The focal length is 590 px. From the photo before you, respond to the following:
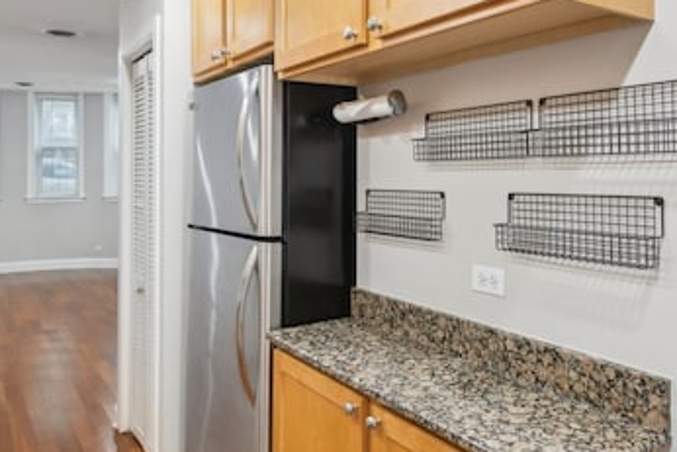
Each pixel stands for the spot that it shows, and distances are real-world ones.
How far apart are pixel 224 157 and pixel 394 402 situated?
1.22m

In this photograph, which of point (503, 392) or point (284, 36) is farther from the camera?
point (284, 36)

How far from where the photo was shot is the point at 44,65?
6539mm

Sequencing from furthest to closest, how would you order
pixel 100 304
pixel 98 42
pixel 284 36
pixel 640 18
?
pixel 100 304 > pixel 98 42 > pixel 284 36 > pixel 640 18

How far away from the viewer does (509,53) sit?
1563 millimetres

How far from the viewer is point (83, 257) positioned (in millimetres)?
9082

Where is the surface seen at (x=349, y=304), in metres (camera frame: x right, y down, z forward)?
(0.05, 0.29, 2.24)

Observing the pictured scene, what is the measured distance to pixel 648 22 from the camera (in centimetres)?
123

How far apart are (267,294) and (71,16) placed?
3418 millimetres

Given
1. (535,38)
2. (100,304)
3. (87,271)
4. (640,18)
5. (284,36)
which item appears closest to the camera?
(640,18)

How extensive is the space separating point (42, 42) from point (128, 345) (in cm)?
331

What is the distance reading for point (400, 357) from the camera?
179 centimetres

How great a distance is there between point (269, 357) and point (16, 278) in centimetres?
738

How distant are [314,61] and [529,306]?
0.95m

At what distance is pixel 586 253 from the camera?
1403 millimetres

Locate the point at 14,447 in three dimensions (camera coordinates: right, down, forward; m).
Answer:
(-1.72, 1.17, 3.36)

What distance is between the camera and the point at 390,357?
1.79 metres

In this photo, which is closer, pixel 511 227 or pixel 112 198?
pixel 511 227

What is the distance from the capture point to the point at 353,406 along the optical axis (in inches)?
62.6

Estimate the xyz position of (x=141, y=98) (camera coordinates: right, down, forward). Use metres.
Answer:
(-1.08, -0.71, 3.23)

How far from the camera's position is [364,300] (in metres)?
2.17

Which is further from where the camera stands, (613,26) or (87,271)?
(87,271)

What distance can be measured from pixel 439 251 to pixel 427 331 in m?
0.26
